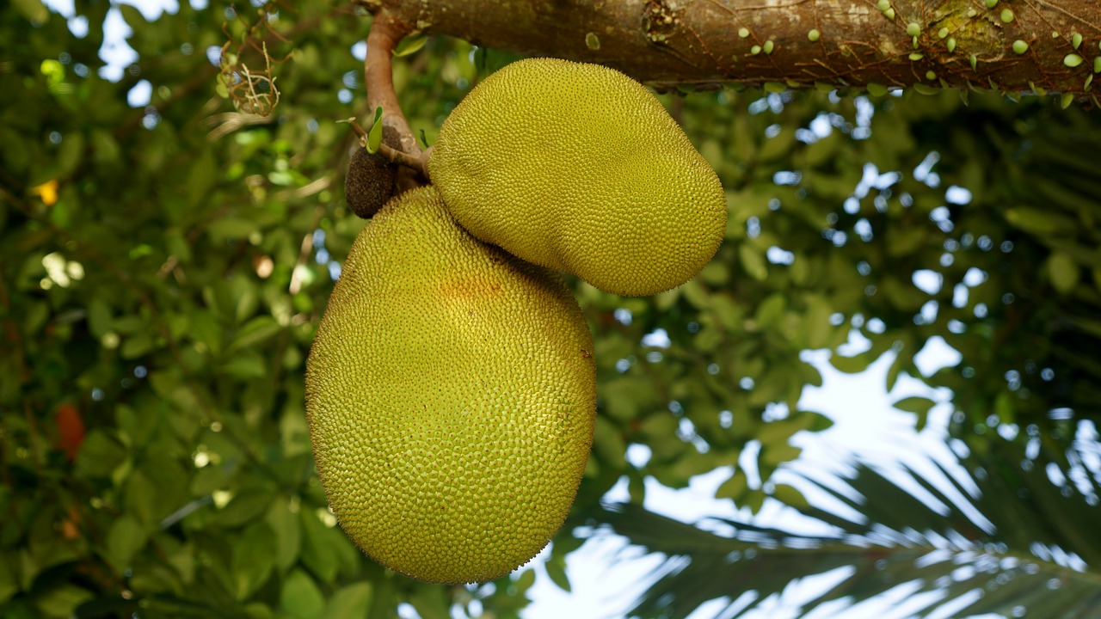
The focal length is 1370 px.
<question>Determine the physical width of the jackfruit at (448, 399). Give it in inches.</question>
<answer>9.7 in</answer>
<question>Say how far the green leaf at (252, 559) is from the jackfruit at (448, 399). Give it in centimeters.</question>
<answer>85.4 cm</answer>
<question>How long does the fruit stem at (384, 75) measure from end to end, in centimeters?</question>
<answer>15.0 cm</answer>
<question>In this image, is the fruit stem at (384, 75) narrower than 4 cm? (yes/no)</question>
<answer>Yes</answer>
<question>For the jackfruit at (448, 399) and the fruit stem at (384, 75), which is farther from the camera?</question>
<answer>The fruit stem</answer>
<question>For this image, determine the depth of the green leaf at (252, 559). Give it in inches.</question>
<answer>73.8 in</answer>
